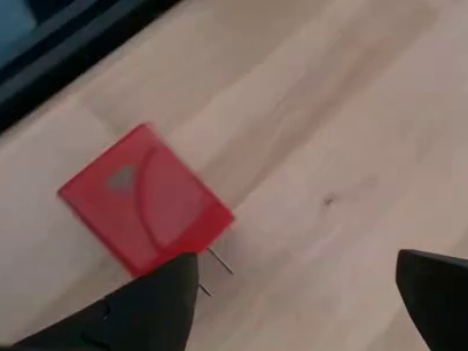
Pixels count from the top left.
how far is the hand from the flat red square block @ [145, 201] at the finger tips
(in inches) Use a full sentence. The straight-line distance between the gripper tips and the flat red square block @ [145, 201] is 2.9in.
